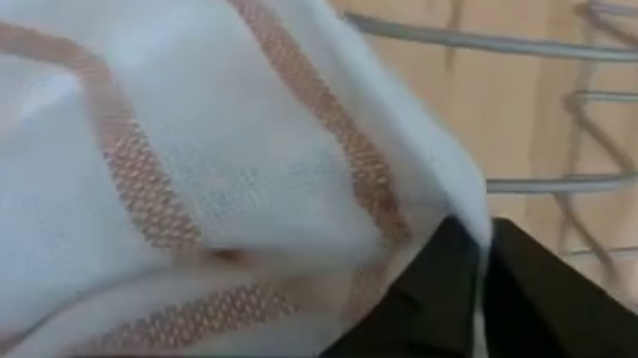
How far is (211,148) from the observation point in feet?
0.456

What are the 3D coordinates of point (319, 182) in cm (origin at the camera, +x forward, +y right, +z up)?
(13.8, 0.1, -0.1)

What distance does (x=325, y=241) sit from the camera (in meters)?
0.139

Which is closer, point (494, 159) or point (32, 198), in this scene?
point (32, 198)

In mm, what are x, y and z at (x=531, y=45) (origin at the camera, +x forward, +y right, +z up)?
(196, 76, 48)

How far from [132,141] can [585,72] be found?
159 millimetres

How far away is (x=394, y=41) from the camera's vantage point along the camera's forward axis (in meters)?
0.183

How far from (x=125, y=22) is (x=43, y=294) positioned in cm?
6.5

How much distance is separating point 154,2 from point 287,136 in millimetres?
44

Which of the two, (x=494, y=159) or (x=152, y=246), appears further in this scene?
(x=494, y=159)

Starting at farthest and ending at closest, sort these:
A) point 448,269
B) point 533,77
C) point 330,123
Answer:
point 533,77 > point 330,123 > point 448,269

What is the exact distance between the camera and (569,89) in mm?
203

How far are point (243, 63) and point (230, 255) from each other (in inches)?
1.80

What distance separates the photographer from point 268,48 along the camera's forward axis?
14.0cm

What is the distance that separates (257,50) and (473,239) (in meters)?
0.074

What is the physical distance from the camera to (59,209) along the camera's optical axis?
13.9 centimetres

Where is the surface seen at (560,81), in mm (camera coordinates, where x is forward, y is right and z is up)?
(201, 89, 36)

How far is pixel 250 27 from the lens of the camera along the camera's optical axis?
139 millimetres

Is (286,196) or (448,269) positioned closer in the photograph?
(448,269)

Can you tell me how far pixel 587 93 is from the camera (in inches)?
8.08

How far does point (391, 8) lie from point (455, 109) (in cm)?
4.1

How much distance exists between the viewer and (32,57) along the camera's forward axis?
0.460ft

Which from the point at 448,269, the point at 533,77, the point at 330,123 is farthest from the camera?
the point at 533,77
